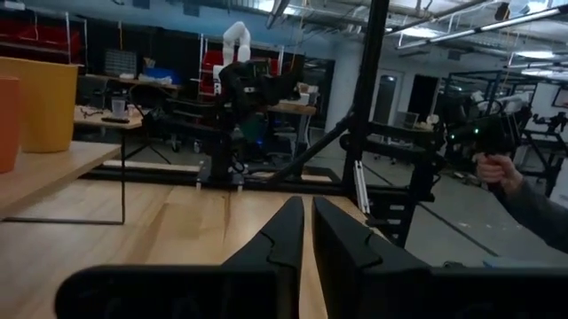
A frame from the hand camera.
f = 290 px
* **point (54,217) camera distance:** 520 mm
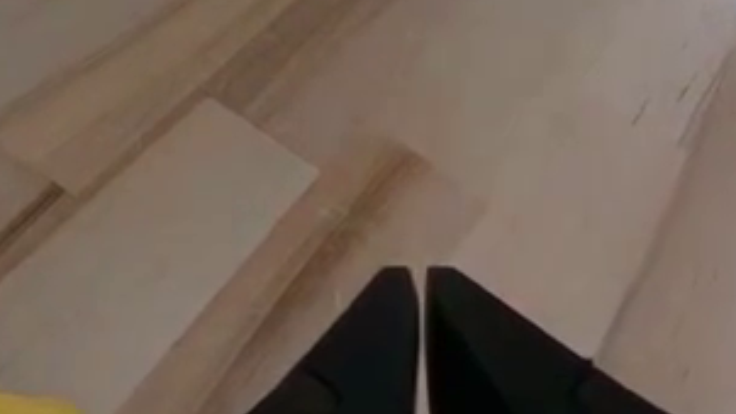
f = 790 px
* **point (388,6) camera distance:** 279 mm
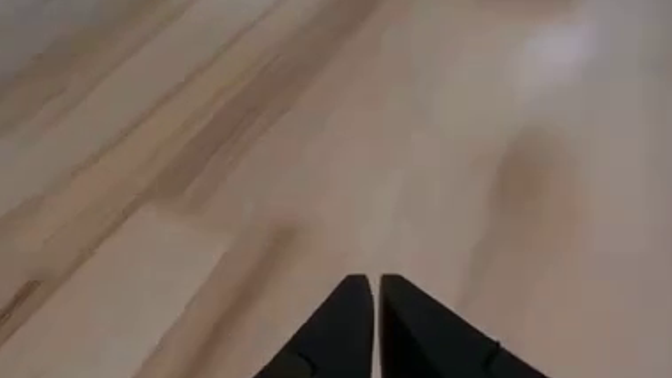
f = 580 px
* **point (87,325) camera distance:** 203 mm
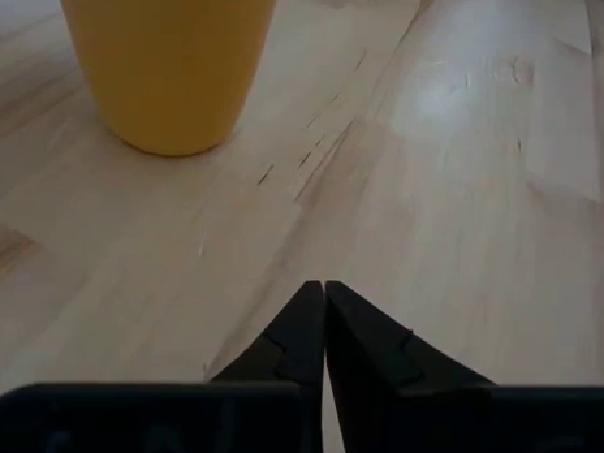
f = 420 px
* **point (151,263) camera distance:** 142 mm
